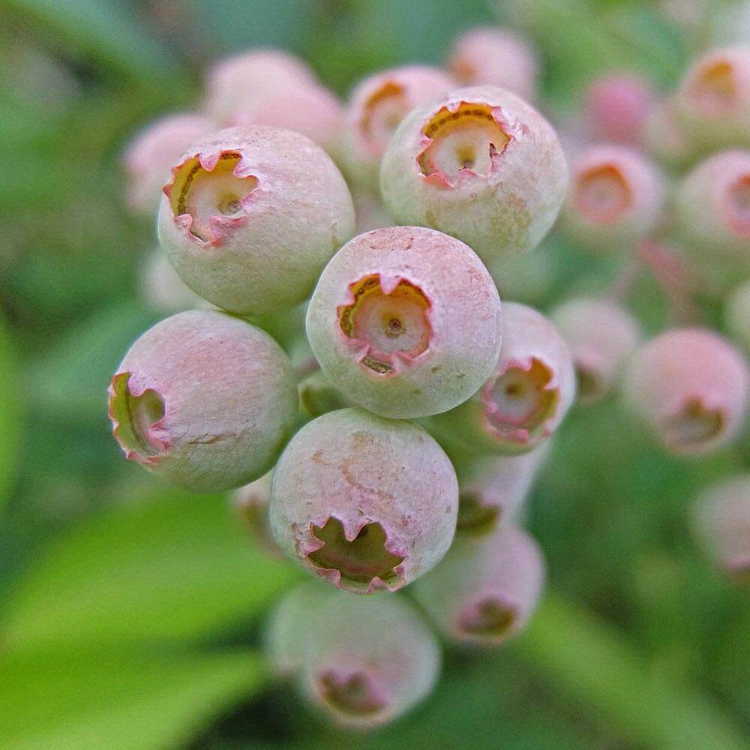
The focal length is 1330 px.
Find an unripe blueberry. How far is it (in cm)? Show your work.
Pixel: (406, 321)
Opposite edges: (322, 276), (491, 369)
Apparent size = sqrt((491 - 322)^2 + (369 - 276)^2) = 193 px
Actual size ≈ 1.1 cm
Distance from the camera = focal length * actual size / apparent size = 1330 * 1.1 / 193 = 7.6 cm
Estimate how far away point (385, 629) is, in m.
0.099
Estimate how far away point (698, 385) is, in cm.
9.9
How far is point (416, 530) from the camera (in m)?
0.077
